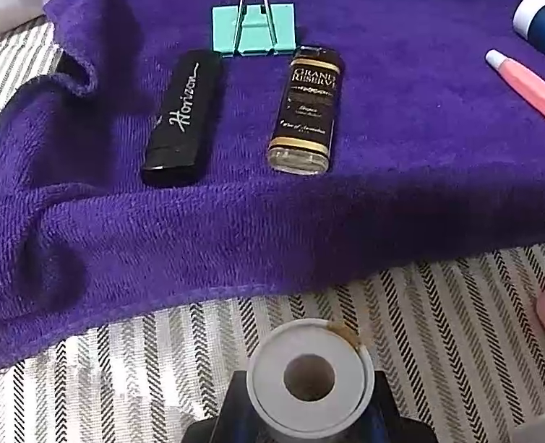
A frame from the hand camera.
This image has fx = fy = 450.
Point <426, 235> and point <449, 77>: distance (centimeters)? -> 11.9 centimeters
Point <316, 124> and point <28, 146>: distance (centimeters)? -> 10.5 centimeters
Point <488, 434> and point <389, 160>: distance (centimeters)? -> 10.8 centimeters
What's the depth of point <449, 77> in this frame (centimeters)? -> 21.1 centimeters
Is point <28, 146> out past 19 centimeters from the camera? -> no
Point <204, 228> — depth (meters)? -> 0.120 meters
